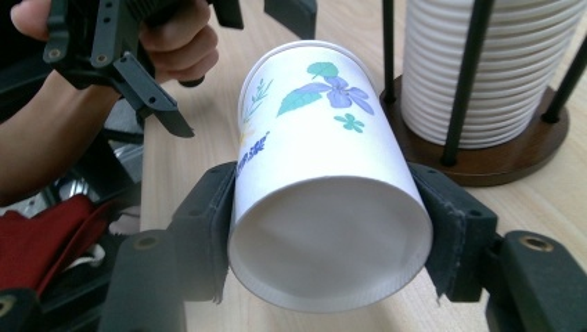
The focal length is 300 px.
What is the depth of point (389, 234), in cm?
6.7
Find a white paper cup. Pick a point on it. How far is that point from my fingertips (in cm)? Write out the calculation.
Where the fingertips would meet: pixel (316, 183), depth ≈ 11.2 cm
White paper cup: pixel (331, 238), depth ≈ 6.6 cm
Forward = object depth - fingertip depth = 6.6 - 11.2 = -4.6 cm
Right of the fingertips ≈ 0.0 cm
Down from the fingertips ≈ 1.0 cm
Total distance = sqrt(forward^2 + right^2 + down^2) = sqrt((-4.6)^2 + 0.0^2 + 1.0^2) = 4.7 cm
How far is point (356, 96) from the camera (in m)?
0.085
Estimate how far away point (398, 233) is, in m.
0.067
